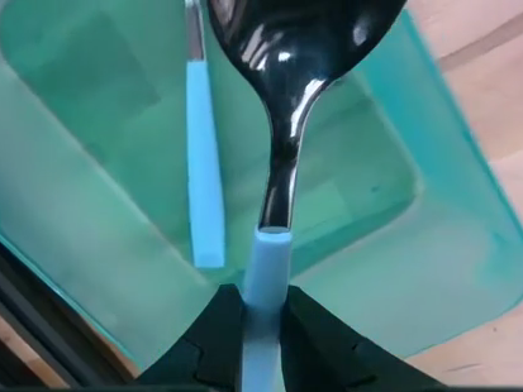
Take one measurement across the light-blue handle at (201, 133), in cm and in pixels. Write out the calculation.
Actual size: about 8.6 cm
Edge pixels: (197, 60), (210, 267)
Size in the image = sqrt((210 - 197)^2 + (267 - 60)^2) = 207 px
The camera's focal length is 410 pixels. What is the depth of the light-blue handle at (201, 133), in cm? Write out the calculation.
Distance = focal length * actual size / size in the image = 410 * 8.6 / 207 = 17.0 cm
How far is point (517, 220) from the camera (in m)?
0.18
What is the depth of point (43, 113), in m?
0.17
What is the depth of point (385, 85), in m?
0.16
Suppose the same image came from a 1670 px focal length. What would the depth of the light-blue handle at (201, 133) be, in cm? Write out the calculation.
Distance = focal length * actual size / size in the image = 1670 * 8.6 / 207 = 69.4 cm
